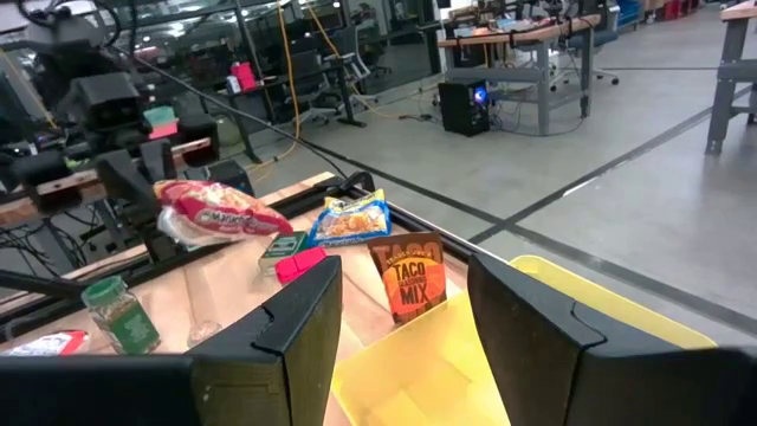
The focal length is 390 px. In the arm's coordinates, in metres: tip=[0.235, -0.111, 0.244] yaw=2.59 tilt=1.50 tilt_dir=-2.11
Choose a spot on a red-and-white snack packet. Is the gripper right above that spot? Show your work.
Red-and-white snack packet: at (211, 214)
Spot straight below the gripper: below the image
Gap right in the image ≈ -0.175 m
Gap up in the image ≈ 0.221 m
Image right, in the arm's axes = (cos(yaw), sin(yaw)) = (cos(2.59), sin(2.59)) = (-0.852, 0.524)
Image up, in the arm's axes = (-sin(yaw), cos(yaw)) = (-0.524, -0.852)
Move = gap right * image right + gap up * image up = -0.175 * (-0.852, 0.524) + 0.221 * (-0.524, -0.852) = (0.033, -0.280) m
New position = tip + move = (0.235, -0.111) + (0.033, -0.280) = (0.268, -0.391) m
Distance to move = sqrt(0.033^2 + (-0.280)^2) = 0.282 m
Lined up (within 0.02 m)? 0.282 >= 0.02, so no
